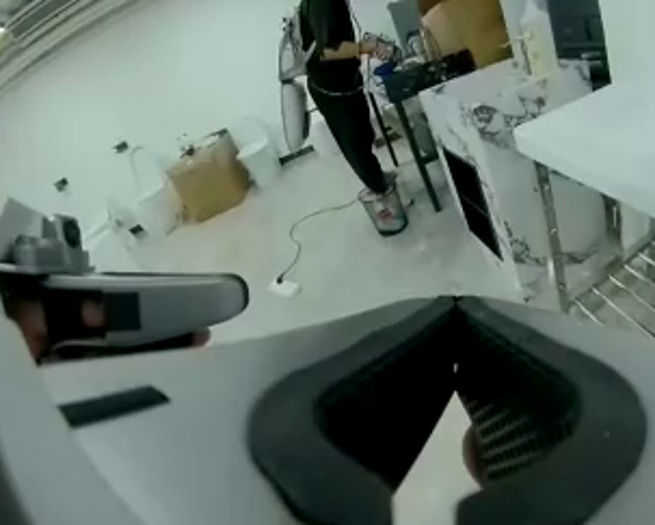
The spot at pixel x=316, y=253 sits 2.17 metres from the camera.
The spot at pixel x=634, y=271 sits 0.88 metres from the camera.
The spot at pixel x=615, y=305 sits 0.89 metres from the camera.
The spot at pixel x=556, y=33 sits 0.93 metres from the camera.
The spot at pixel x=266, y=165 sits 3.65 metres from the camera.
